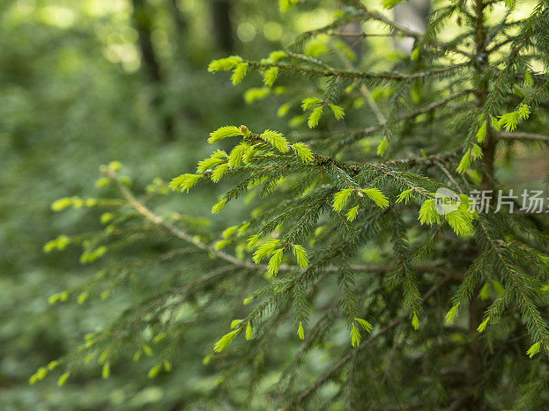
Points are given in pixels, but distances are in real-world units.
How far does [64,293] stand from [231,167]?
52.4 inches

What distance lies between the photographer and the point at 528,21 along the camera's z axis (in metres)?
1.30

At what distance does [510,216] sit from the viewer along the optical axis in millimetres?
1519

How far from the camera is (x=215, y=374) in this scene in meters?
4.44

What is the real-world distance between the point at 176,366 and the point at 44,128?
154 inches

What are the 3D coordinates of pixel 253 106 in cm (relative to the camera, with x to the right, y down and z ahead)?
(-28, -130, 548)

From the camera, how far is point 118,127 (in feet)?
20.7

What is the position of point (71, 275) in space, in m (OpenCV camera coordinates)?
(-2.26, 0.79, 4.70)

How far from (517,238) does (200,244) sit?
4.74 ft

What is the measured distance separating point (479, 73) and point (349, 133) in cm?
55

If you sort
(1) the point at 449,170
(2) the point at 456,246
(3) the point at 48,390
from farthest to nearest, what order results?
1. (3) the point at 48,390
2. (2) the point at 456,246
3. (1) the point at 449,170

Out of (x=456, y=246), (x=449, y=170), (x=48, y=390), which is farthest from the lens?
(x=48, y=390)

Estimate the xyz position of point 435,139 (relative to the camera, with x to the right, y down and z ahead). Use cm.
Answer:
(88, -36, 227)

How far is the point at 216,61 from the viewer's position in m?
1.43

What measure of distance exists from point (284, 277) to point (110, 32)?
22.1ft

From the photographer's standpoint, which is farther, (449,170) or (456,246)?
(456,246)

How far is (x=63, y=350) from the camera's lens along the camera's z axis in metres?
5.36

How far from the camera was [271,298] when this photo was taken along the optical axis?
1.32 meters

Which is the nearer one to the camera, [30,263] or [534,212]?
[534,212]

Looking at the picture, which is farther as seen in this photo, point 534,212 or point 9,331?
point 9,331

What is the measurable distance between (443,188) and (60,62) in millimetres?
7922

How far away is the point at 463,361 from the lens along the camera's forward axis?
2.34 metres

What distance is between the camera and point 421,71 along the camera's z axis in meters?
1.63
